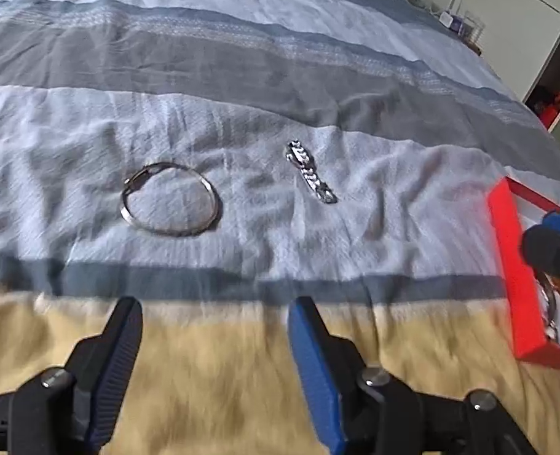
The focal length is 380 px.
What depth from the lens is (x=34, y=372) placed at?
0.485 ft

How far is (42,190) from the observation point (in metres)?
0.217

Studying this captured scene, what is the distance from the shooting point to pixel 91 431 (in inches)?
2.45

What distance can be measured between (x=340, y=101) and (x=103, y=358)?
1.310 ft

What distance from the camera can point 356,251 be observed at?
0.934 ft

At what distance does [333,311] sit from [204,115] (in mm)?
198

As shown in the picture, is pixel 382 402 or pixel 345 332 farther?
pixel 345 332

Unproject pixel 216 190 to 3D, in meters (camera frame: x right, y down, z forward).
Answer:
(-0.047, -0.027, 0.276)

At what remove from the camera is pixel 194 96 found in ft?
1.089

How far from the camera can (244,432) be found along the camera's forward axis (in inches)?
6.92

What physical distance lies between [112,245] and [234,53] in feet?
1.011

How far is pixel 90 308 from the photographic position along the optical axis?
18.8 cm

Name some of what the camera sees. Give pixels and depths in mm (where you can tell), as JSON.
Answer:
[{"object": "striped bedspread", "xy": [25, 161], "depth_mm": 222}, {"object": "thin silver bangle", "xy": [125, 203]}, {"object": "red box", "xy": [508, 265], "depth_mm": 330}, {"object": "link band", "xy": [311, 179]}]

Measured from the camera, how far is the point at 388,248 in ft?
0.977

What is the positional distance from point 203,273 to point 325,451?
0.130 metres

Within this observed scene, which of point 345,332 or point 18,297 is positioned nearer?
point 18,297

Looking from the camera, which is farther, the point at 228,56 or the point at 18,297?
the point at 228,56

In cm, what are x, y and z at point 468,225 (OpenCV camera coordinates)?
(19.2, 0.1, 35.0)
